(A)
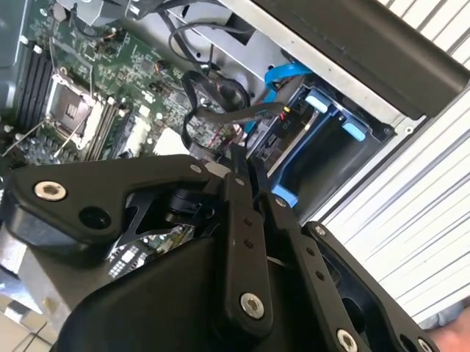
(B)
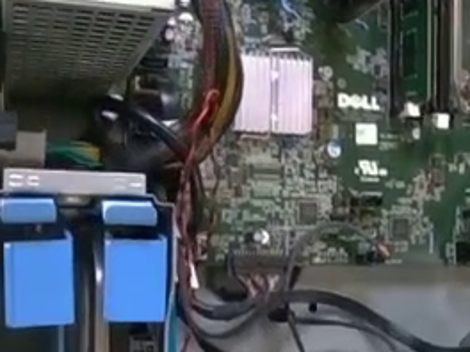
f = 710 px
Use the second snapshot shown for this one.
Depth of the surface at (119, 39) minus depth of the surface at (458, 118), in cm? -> -17.3 cm
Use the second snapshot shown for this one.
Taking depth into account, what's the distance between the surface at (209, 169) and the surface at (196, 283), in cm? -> 6.0 cm
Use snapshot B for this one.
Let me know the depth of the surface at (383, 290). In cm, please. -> 41.5 cm
